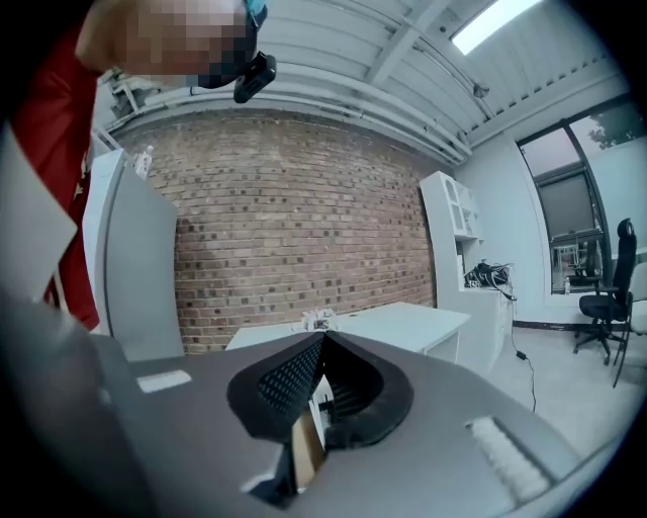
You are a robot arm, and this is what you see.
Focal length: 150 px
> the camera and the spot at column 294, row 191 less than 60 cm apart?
no
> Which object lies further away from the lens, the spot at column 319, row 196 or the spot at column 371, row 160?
I think the spot at column 371, row 160.
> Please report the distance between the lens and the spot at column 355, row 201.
That's 115.7 cm.
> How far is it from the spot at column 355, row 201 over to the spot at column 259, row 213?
Roughly 72.3 cm in a straight line.
